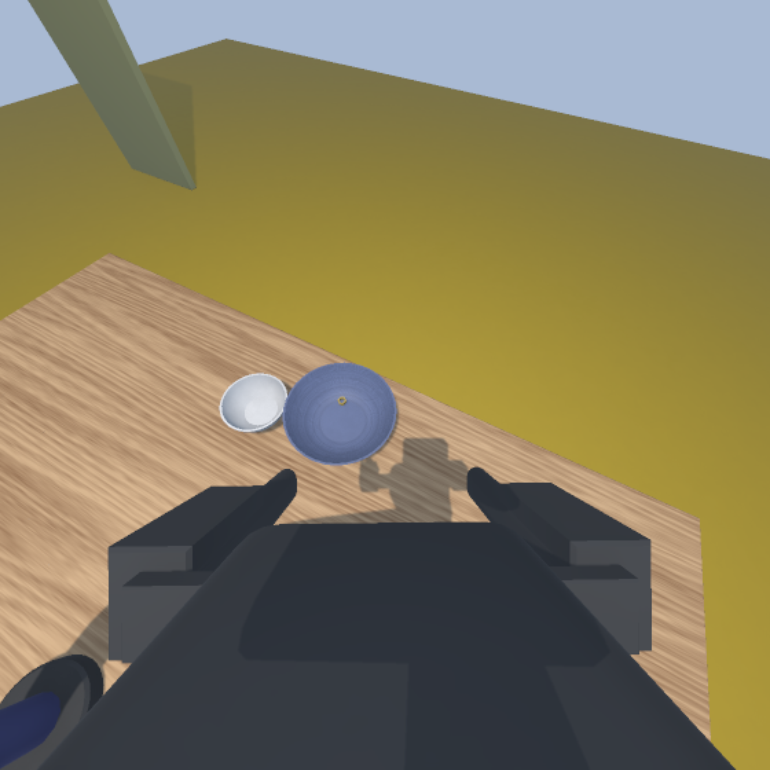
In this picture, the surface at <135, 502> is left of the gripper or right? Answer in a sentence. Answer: To center on the surface at <135, 502>, the arm must translate left.
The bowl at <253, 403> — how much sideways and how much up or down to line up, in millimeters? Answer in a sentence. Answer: Getting the TCP in line with the bowl at <253, 403> takes 212 mm left and 23 mm up.
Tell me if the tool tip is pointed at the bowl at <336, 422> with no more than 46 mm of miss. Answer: No.
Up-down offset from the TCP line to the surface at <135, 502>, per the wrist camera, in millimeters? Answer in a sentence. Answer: In the gripper frame, the vertical correction needed to align with the surface at <135, 502> is 109 mm down.
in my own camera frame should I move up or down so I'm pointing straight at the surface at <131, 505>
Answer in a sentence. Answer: In this camera frame, the fingers aim at the surface at <131, 505> once they move down.
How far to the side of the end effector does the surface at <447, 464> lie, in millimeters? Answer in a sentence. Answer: Taken left-right from the claw, the surface at <447, 464> is located 101 mm right.
